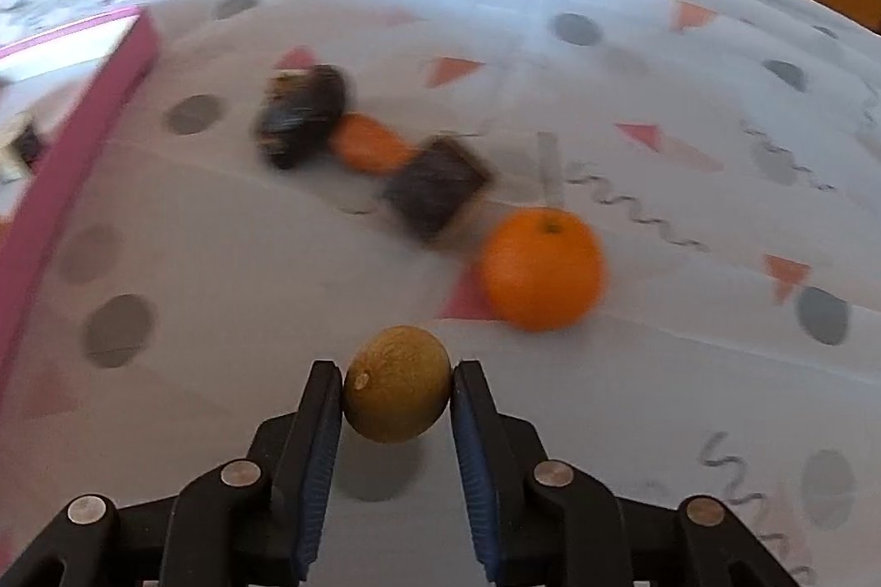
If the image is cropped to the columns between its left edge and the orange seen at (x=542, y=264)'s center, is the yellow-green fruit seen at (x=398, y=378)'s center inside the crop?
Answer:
yes
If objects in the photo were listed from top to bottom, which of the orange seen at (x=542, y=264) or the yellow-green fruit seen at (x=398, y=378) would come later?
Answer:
the yellow-green fruit
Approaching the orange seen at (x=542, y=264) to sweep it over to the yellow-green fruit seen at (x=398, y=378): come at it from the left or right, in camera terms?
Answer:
right
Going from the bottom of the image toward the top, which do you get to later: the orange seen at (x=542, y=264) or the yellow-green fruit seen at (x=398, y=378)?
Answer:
the orange
